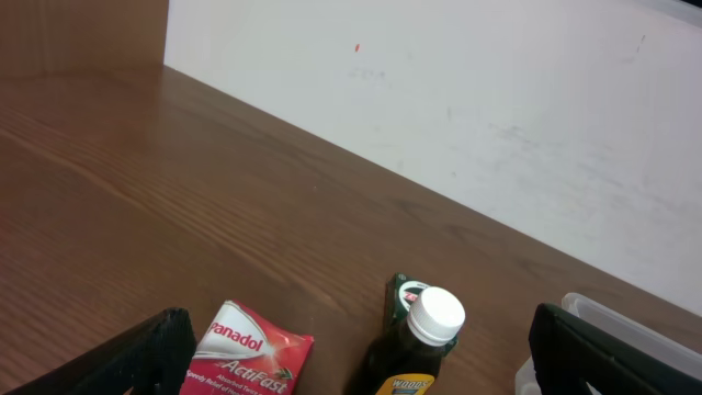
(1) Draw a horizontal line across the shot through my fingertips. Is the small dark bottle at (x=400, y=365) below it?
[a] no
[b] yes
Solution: b
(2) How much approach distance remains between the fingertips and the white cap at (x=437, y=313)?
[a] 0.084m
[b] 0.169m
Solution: a
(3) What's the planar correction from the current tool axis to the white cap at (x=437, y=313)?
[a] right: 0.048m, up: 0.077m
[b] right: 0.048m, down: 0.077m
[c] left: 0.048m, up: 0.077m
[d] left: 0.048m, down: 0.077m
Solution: b
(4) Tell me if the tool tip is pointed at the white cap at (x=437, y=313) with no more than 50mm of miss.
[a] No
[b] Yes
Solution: a
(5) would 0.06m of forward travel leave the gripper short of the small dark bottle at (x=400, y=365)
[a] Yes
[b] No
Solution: a
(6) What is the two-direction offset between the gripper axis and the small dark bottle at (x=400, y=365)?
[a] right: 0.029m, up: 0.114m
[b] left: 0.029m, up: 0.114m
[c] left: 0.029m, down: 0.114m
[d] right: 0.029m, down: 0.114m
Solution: d
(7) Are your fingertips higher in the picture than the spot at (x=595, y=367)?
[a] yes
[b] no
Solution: a
